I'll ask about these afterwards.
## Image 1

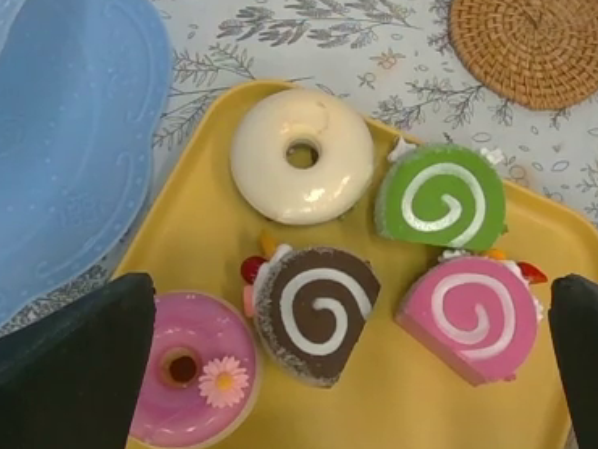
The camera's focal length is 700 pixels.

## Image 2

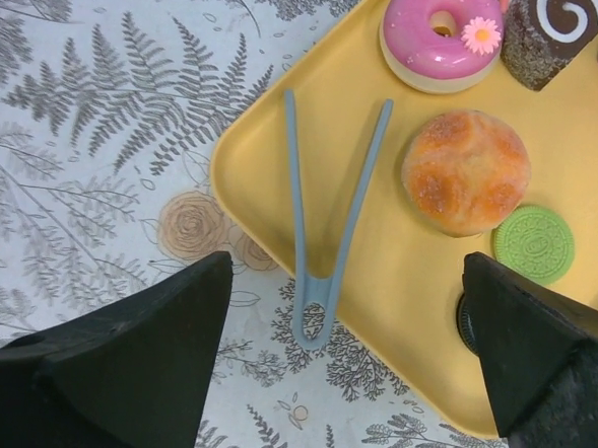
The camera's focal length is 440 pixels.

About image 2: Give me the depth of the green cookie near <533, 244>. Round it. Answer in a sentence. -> Looking through the camera, the green cookie near <533, 244> is about 24 centimetres away.
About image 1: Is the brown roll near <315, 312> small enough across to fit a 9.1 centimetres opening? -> yes
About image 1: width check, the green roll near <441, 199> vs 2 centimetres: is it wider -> yes
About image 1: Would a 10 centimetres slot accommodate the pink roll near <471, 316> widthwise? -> yes
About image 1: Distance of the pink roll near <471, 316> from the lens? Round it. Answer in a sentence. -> The estimated depth of the pink roll near <471, 316> from the camera is 31 centimetres.
